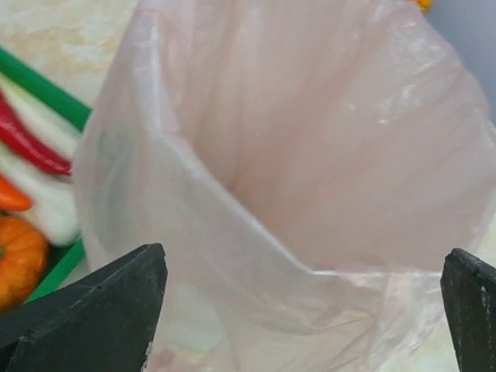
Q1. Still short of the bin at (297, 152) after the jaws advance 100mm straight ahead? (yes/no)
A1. yes

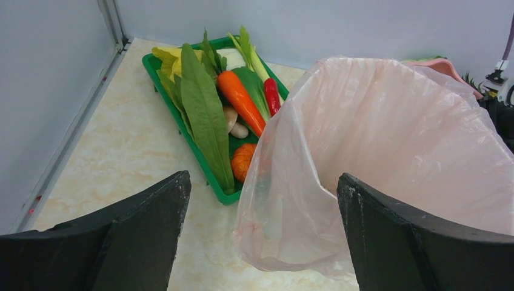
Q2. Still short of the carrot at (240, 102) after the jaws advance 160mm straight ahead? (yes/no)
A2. yes

